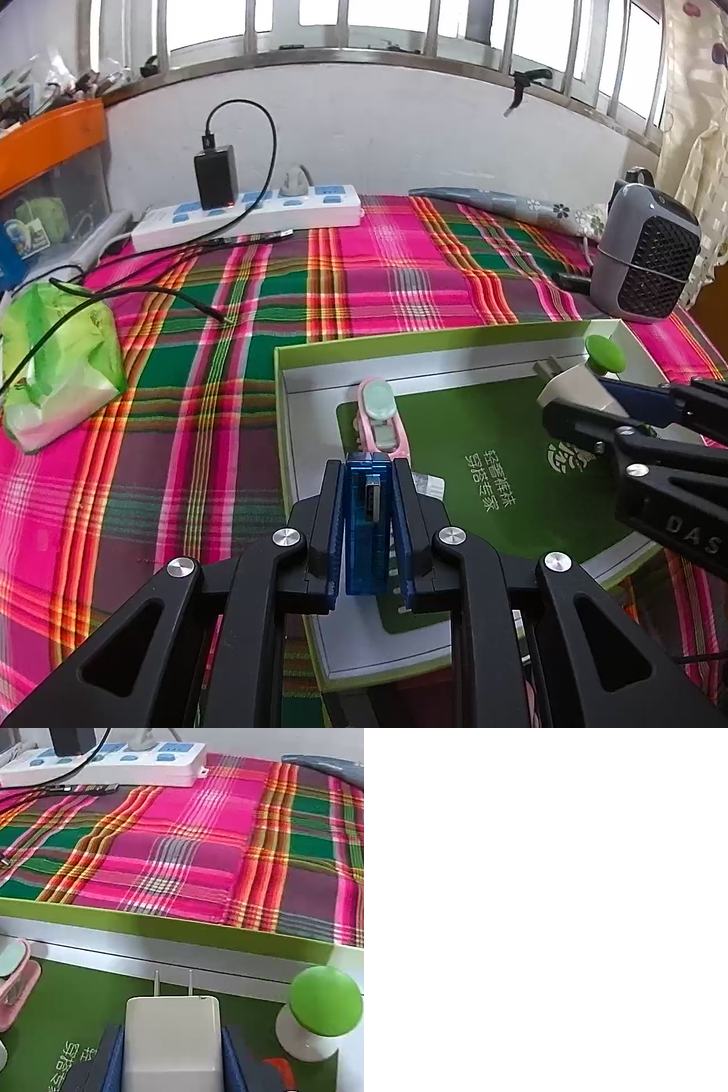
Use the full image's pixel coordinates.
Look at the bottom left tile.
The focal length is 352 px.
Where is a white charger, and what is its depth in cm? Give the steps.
Location: (174, 1055)
Endpoints: (124, 1044), (220, 1044)
Span in the image = 220 - 124 = 96 px
Actual span ≈ 3.0 cm
Distance = focal length * actual span / span in the image = 352 * 3.0 / 96 = 11.0 cm
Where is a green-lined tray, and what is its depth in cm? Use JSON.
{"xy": [148, 929], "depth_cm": 16.8}
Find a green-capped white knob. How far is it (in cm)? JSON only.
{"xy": [319, 1013], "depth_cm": 12.8}
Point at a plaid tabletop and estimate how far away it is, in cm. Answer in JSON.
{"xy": [189, 850], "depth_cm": 24.3}
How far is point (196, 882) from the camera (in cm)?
22.7
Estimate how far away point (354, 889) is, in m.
0.20
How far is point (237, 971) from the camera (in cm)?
17.2
